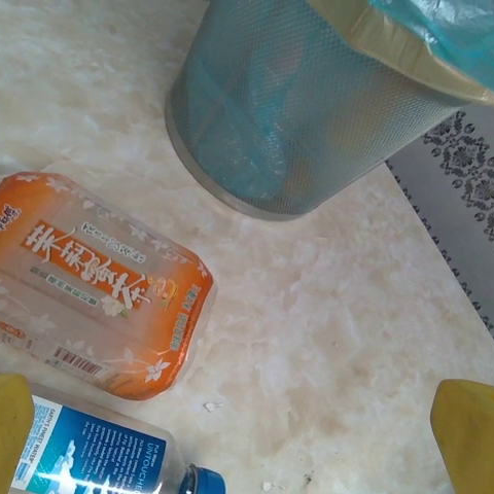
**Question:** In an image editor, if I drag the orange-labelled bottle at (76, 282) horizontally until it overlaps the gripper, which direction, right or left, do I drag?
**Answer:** right

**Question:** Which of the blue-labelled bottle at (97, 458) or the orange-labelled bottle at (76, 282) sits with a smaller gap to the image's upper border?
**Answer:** the orange-labelled bottle

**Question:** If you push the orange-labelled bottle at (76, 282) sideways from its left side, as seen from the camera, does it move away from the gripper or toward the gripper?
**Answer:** toward the gripper

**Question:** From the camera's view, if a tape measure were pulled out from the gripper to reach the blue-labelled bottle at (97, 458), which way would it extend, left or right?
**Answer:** left

